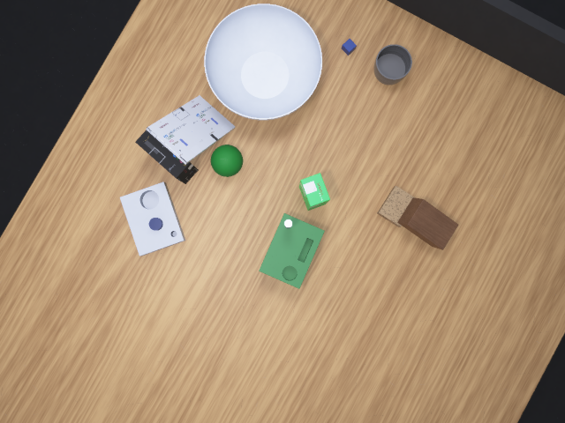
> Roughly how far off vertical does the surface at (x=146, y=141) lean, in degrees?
90 deg.
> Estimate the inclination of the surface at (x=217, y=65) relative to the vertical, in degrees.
37 deg.
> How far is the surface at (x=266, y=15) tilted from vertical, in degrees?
25 deg.
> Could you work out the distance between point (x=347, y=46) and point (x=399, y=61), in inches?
3.9 inches.
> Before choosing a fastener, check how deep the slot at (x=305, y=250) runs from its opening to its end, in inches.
0.9 inches.
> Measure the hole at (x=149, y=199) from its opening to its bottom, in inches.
0.7 inches.
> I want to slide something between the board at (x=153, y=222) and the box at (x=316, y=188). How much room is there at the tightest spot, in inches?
8.8 inches.
